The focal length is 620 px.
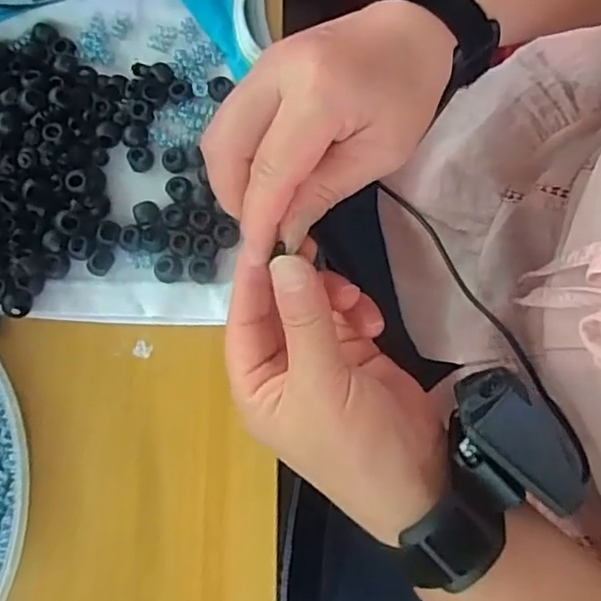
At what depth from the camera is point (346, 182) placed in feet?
0.910

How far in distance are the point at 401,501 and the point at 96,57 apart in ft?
1.012

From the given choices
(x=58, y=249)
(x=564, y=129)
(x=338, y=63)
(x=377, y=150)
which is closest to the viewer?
(x=338, y=63)

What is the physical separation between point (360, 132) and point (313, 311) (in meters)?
0.080

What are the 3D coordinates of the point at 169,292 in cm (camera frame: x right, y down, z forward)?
(-7.5, -0.7, 36.0)

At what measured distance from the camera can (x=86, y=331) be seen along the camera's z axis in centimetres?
36.3

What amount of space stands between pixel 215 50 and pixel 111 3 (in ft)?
0.246

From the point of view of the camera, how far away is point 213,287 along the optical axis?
0.360m

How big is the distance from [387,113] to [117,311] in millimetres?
191

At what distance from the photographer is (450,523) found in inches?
10.59

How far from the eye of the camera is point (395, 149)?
0.900ft

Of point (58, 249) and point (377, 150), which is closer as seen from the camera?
point (377, 150)

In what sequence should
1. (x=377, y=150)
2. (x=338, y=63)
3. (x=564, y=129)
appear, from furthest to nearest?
(x=564, y=129), (x=377, y=150), (x=338, y=63)

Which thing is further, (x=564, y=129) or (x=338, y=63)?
(x=564, y=129)

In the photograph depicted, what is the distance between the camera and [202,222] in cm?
35.7

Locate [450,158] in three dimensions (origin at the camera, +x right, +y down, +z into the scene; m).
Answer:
(0.101, -0.097, 0.409)

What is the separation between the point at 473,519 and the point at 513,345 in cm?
13.1

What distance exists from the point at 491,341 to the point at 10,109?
32.1 cm

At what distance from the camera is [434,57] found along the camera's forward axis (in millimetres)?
273

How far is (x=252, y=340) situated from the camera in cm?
29.7

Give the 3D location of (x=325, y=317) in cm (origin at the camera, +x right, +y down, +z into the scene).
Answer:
(1.1, 0.5, 27.0)

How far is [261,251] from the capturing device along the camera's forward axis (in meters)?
0.278
